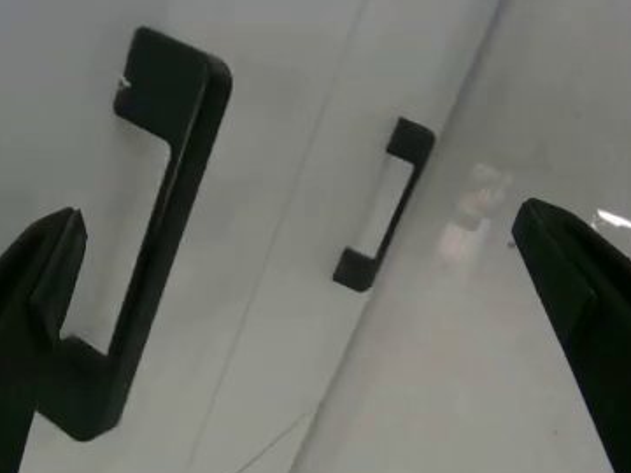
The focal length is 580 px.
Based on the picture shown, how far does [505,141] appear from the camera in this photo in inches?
19.26

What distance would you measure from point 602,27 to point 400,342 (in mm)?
301

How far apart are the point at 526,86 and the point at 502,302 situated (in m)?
0.18

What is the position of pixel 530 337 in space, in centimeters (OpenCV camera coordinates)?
(18.0, 8.5, 50.0)

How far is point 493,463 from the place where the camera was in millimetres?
523

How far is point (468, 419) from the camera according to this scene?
527 millimetres

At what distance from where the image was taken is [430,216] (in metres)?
0.52

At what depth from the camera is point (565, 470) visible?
50.1 cm

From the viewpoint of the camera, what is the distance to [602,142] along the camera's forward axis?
0.47 meters

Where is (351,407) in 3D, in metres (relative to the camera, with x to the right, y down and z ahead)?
(0.034, 0.169, 0.566)

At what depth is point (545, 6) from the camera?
0.47 meters

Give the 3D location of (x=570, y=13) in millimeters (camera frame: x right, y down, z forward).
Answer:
(193, -170, 464)

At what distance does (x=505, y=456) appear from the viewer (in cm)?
51.8

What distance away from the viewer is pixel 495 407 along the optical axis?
0.52m
